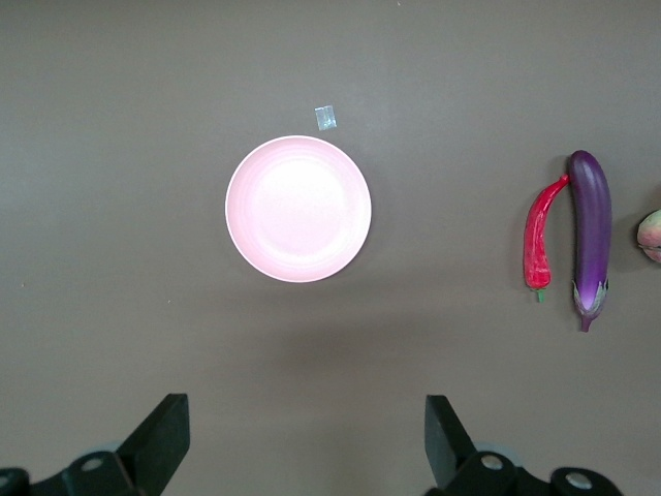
TCP lateral offset to the pink plate at (297, 210):
40 mm left.
the pink plate at (297, 210) approach depth from the fingertips:
400 mm.
wrist-cam vertical offset from the gripper's centerline to the pink plate at (297, 210):
86 mm up.
